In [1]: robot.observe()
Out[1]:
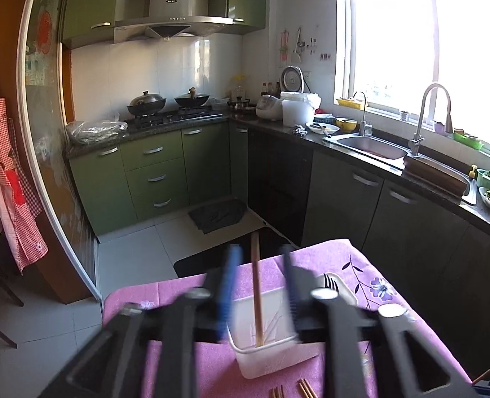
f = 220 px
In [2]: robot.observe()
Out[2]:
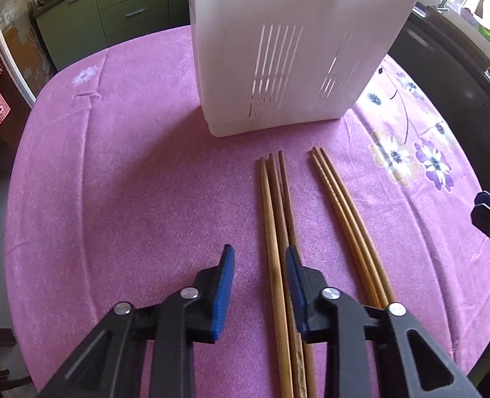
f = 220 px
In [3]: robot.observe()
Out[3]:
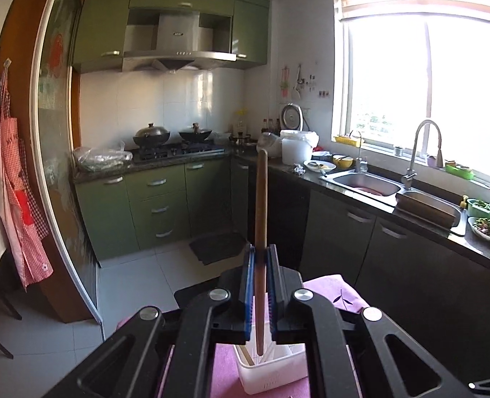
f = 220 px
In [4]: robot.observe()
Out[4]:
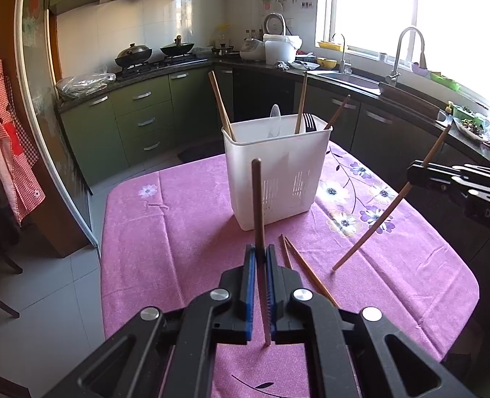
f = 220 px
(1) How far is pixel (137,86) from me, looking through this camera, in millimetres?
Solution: 1342
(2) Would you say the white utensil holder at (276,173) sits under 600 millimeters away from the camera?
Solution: Yep
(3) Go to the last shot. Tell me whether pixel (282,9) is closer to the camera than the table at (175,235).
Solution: Nope
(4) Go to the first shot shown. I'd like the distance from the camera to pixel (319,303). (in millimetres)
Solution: 71
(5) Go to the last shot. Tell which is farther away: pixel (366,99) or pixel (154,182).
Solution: pixel (366,99)
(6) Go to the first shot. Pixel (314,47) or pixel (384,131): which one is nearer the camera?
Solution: pixel (384,131)
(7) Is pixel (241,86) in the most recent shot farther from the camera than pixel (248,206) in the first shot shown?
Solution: Nope
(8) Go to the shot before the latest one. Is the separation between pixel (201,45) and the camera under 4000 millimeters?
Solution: Yep
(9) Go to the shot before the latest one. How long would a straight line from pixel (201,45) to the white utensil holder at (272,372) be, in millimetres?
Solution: 2465
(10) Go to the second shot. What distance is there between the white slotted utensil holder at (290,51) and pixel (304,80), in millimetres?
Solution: 30
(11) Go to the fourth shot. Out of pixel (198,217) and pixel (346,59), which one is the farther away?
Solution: pixel (346,59)
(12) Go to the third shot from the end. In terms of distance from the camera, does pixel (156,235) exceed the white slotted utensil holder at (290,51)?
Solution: Yep
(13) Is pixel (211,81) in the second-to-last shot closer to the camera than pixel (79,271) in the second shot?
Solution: Nope
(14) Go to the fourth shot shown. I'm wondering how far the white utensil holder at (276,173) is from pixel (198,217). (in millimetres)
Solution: 165
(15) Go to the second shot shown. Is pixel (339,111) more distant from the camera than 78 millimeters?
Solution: Yep
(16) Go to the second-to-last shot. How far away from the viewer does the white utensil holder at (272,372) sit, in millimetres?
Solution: 235
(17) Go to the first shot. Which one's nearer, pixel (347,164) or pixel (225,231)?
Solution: pixel (347,164)
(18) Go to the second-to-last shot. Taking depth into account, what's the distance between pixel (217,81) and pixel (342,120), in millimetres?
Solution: 1361
